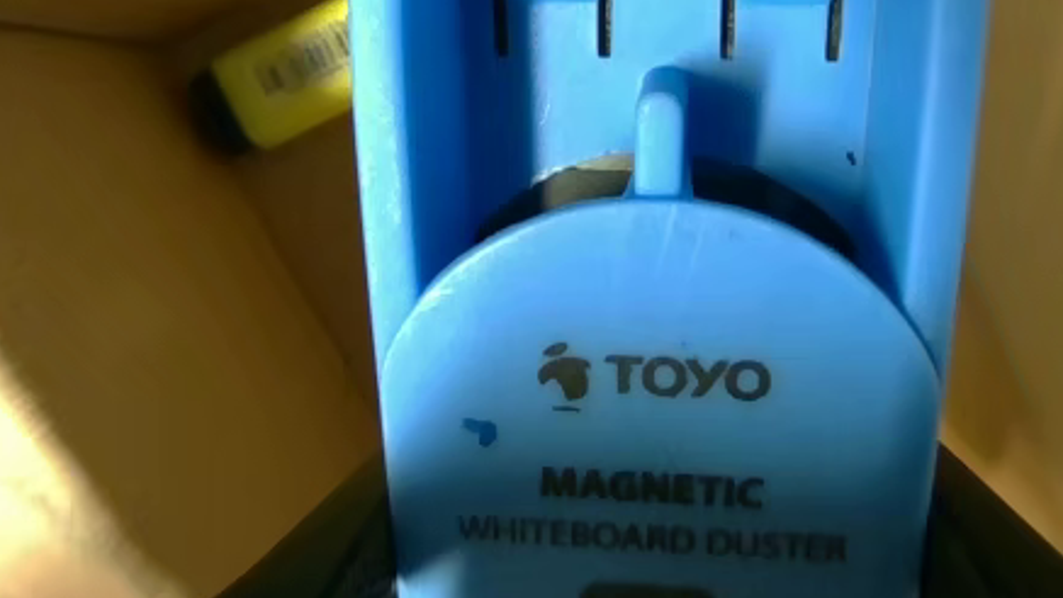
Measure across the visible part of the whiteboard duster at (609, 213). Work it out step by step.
True size ~ 5.0 cm
Edge pixels: (363, 213), (964, 213)
Size in pixels = 964 - 363 = 601 px
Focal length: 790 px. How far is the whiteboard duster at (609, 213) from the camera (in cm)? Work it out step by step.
Depth = focal length * true size / size in pixels = 790 * 5.0 / 601 = 6.6 cm
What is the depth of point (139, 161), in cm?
17.0
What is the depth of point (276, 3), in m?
0.195
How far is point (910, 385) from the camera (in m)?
0.065
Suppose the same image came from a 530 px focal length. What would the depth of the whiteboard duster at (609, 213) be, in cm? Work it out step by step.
Depth = focal length * true size / size in pixels = 530 * 5.0 / 601 = 4.4 cm
